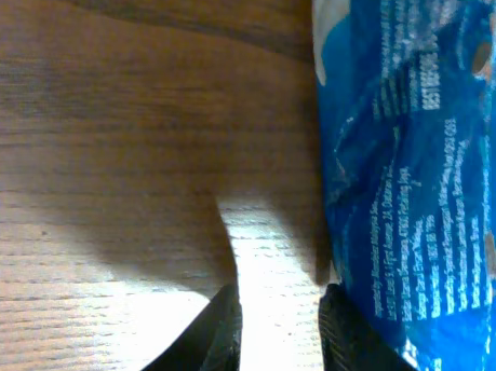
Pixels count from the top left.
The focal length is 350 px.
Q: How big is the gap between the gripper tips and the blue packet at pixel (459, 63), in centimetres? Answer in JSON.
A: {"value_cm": 7.2}
